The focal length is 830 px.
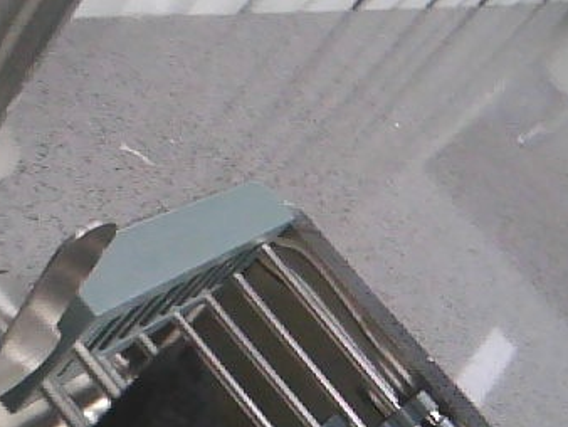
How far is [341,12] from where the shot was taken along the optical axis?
2.518ft

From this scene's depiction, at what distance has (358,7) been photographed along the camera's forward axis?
2.579 feet

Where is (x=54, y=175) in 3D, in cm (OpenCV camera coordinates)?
(-11.4, -1.9, 42.6)

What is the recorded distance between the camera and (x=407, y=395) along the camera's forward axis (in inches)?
19.56

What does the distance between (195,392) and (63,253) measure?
0.152m

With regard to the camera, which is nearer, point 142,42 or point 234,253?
point 234,253

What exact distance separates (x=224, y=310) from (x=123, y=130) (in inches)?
4.60

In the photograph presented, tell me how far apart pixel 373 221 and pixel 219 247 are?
148 millimetres

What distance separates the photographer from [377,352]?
0.505 m

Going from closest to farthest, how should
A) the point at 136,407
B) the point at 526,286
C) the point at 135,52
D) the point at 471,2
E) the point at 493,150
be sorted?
the point at 136,407 < the point at 135,52 < the point at 526,286 < the point at 493,150 < the point at 471,2

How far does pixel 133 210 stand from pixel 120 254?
0.035m

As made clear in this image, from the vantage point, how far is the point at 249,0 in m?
0.644

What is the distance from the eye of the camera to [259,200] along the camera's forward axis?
1.663 ft

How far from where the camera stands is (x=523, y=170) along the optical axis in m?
0.774

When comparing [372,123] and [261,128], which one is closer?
[261,128]

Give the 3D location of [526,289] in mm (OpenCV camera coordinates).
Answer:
(187, 59, 630)

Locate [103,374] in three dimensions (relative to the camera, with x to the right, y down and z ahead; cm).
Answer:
(-8.3, 7.5, 39.5)

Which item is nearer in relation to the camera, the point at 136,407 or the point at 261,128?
the point at 136,407

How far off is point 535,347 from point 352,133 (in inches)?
8.14

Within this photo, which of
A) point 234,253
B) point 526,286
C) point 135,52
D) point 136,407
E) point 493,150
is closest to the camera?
point 136,407

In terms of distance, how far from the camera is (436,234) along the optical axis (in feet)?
1.987

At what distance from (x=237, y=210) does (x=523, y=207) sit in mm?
334

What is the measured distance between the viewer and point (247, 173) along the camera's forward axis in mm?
523
